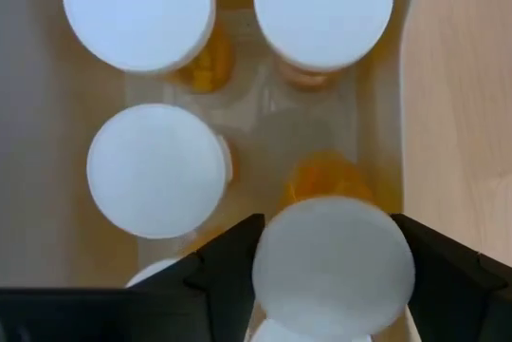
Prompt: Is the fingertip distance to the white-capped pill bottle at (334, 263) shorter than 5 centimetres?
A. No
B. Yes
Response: B

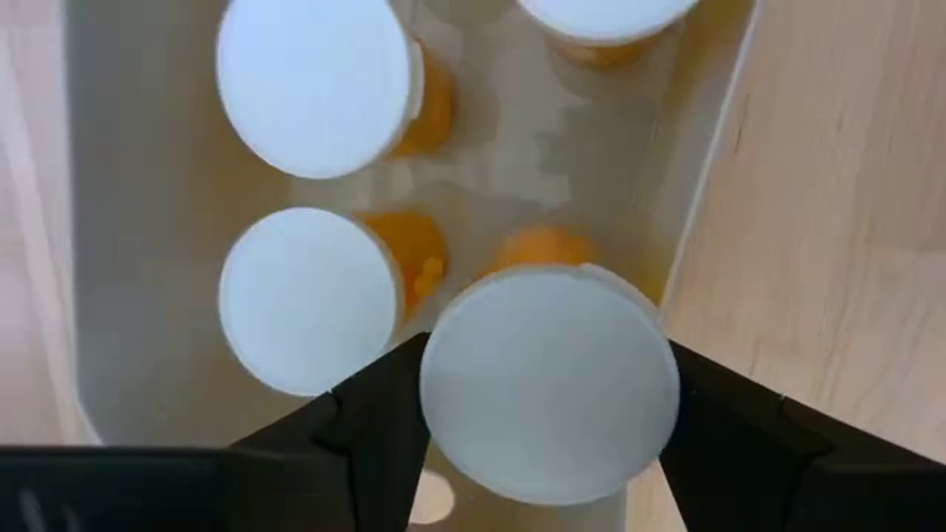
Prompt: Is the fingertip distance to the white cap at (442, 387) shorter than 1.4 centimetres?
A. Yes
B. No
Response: B

